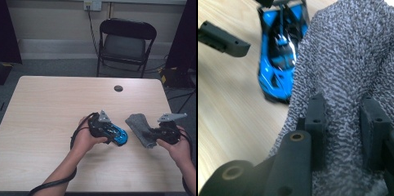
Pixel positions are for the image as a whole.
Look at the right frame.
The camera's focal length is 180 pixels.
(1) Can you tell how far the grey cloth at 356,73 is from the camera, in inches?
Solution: 3.1 inches from the camera.
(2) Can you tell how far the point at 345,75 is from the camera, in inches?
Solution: 3.2 inches from the camera.
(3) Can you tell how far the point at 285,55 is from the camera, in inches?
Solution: 8.2 inches from the camera.
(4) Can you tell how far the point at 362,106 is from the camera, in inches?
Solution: 3.0 inches from the camera.
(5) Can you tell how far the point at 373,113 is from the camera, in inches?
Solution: 2.7 inches from the camera.
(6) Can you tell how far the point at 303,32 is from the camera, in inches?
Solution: 8.6 inches from the camera.
